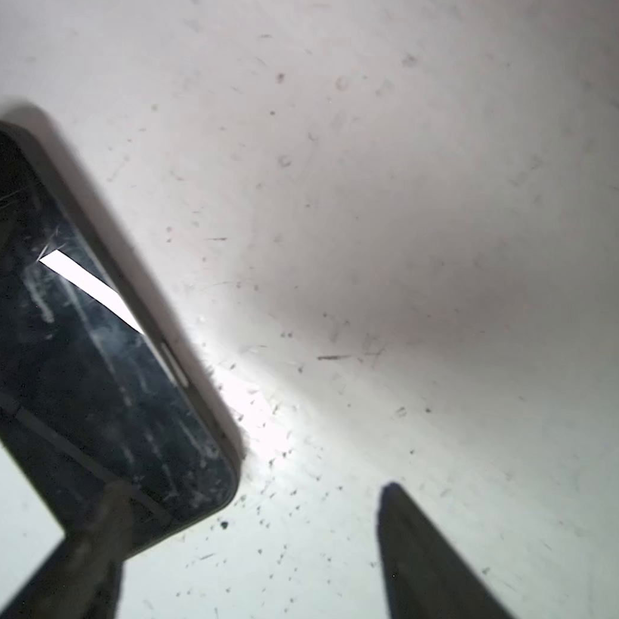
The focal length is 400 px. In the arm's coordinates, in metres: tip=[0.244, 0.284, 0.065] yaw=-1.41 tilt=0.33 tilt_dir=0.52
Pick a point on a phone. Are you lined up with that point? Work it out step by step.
Phone: pixel (11, 286)
Going straight down, the gripper lands at: (267, 394)
Offset right in the picture ~ -0.089 m
Offset up in the picture ~ 0.039 m
Picture right, in the arm's axes = (cos(yaw), sin(yaw)) = (cos(-1.41), sin(-1.41)) = (0.160, -0.987)
Picture up, in the arm's axes = (-sin(yaw), cos(yaw)) = (0.987, 0.160)
Move = offset right * picture right + offset up * picture up = -0.089 * (0.160, -0.987) + 0.039 * (0.987, 0.160) = (0.024, 0.094) m
Target = tip + move = (0.244, 0.284) + (0.024, 0.094) = (0.268, 0.378) m
Length of the move = sqrt(0.024**2 + 0.094**2) = 0.097 m
Lined up (within 0.02 m)? 0.097 >= 0.02, so no
